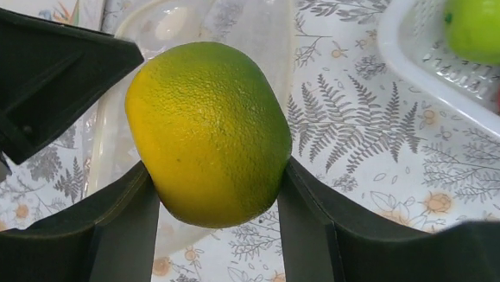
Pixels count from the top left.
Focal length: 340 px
In a camera coordinate system whose z axis points into the scene, would the green apple sit at a lower z than the yellow fruit @ <209, 126>?
Answer: no
False or true: from the camera, it is false that the green apple is left of the yellow fruit @ <209, 126>?
Answer: true
Is it true or false that the yellow fruit @ <209, 126> lies on the side of the green apple opposite the left?
Answer: false
If the lens is focused on the green apple, should I tell the photographer to turn the focus nearer or farther to sharpen the yellow fruit @ <209, 126>?
Answer: nearer
